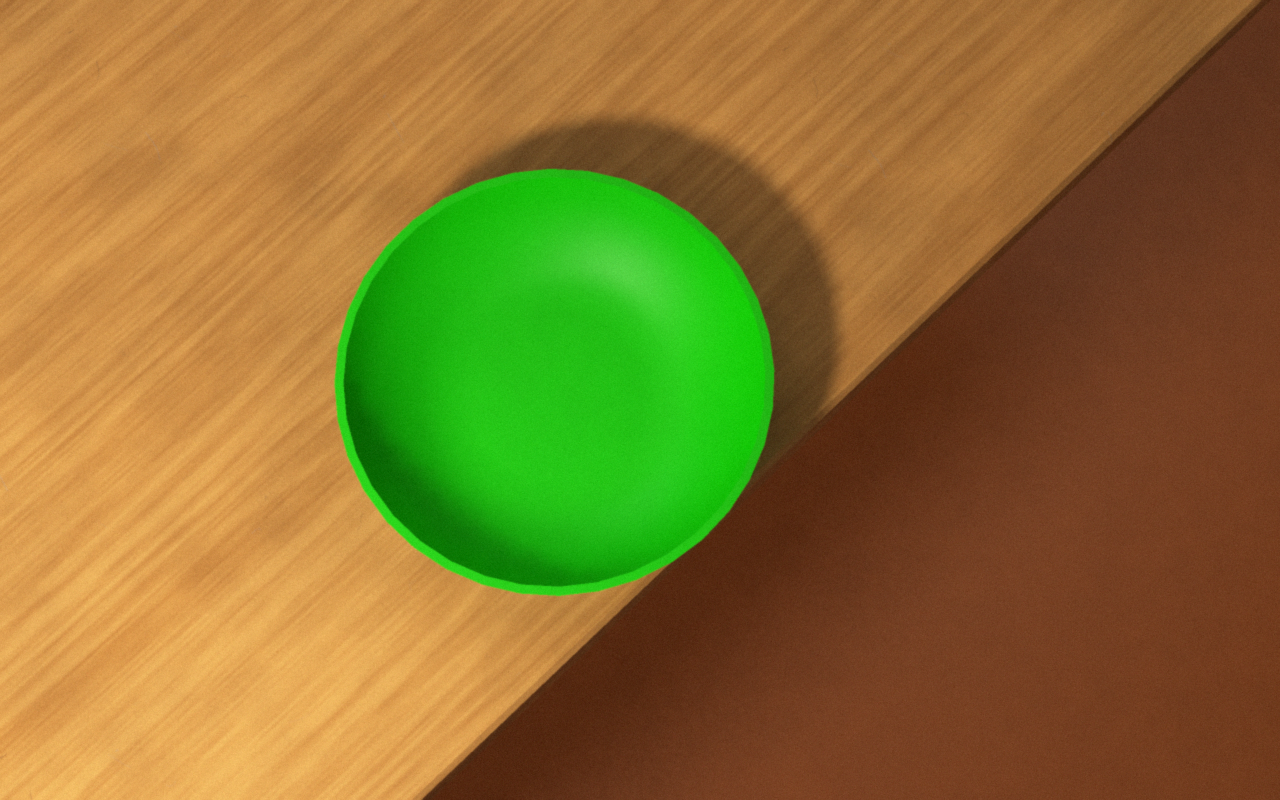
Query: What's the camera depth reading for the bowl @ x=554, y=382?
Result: Approximately 68.7 centimeters
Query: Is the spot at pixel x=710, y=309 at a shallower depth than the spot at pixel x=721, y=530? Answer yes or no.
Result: Yes
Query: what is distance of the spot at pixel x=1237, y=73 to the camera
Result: Approximately 161.2 centimeters
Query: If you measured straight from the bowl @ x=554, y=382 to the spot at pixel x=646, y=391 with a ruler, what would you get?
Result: Approximately 3.2 centimeters
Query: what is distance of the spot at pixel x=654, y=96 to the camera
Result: Approximately 71.6 centimeters
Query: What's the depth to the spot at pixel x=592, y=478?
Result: Approximately 68.0 centimeters
